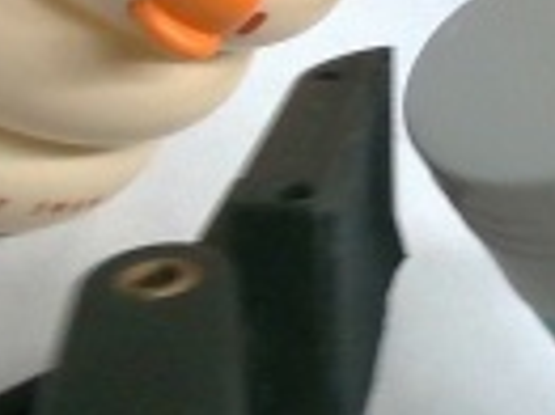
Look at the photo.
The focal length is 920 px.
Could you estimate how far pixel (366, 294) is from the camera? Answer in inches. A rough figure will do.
4 in
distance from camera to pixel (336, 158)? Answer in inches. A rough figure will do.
3 in
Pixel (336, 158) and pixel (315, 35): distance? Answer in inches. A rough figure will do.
11 in
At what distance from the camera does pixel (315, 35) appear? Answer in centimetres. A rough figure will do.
37 cm
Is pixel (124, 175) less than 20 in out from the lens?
yes
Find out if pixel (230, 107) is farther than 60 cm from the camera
no
